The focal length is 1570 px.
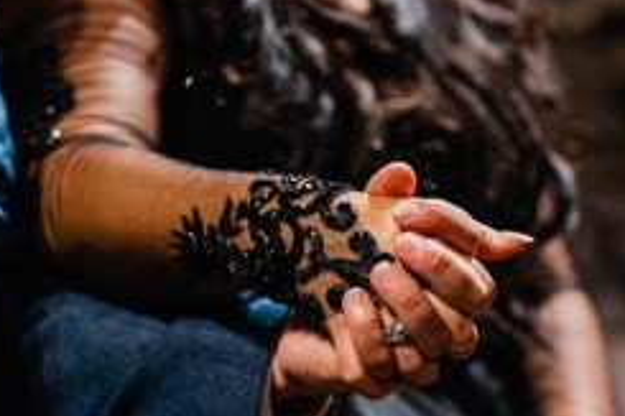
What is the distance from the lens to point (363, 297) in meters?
1.34

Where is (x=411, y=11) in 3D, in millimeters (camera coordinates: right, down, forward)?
(122, -242, 1953)

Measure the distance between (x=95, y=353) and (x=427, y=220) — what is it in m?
0.42

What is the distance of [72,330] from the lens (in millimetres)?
1598

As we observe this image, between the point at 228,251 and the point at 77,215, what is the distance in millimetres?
197

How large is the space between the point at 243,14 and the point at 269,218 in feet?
1.33

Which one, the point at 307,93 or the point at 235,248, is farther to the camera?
the point at 307,93

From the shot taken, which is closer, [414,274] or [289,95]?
[414,274]

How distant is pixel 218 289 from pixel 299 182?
152 millimetres

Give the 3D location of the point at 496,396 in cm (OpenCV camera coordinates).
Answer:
(22, 23, 193)

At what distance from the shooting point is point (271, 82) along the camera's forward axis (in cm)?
175

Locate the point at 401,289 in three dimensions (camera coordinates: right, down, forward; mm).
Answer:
(74, 68, 1306)

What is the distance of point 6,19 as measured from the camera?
1778 mm

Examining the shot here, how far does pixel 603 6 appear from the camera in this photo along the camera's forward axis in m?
4.59

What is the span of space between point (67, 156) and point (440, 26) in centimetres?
58

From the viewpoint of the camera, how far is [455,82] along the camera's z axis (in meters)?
1.90

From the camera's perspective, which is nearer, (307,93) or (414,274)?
(414,274)

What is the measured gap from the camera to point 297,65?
178 centimetres

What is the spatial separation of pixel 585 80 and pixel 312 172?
9.90ft

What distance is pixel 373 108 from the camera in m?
1.80

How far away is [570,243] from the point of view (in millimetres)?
2037
